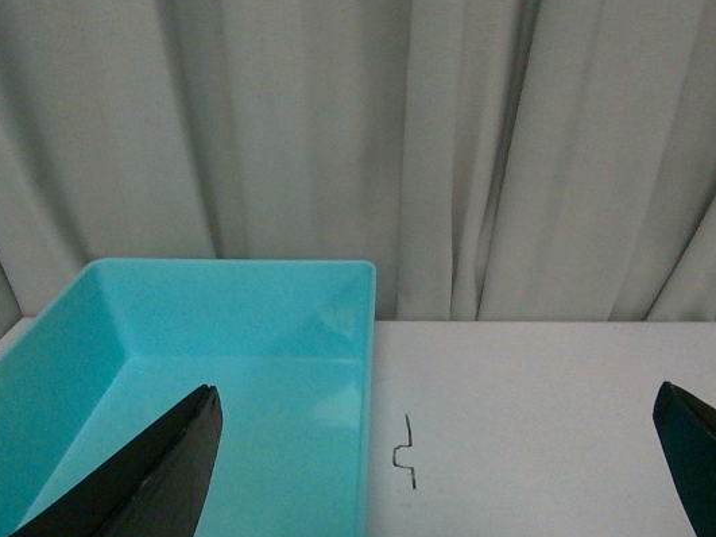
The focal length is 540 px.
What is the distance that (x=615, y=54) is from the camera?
0.38 metres

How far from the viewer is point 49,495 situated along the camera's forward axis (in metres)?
0.38

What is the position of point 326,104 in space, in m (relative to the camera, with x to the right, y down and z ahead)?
(-0.024, -0.130, 0.430)

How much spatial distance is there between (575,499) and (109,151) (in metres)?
0.45

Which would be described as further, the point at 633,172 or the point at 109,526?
the point at 633,172

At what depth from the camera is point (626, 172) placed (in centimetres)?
43.4

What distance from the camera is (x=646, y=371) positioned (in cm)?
47.8

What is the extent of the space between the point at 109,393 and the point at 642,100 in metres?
0.49

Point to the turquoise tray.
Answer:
(221, 301)

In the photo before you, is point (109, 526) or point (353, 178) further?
point (353, 178)

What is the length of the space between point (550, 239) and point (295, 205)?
231 millimetres

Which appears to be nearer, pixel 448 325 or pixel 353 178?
pixel 353 178

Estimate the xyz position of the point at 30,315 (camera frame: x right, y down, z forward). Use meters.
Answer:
(-0.338, 0.048, 0.565)

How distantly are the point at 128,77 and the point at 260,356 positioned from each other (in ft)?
0.84

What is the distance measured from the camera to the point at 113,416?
1.450 feet

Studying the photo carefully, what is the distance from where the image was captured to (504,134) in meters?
0.45

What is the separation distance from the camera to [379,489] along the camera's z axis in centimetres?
37.9

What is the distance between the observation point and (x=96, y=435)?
425 mm
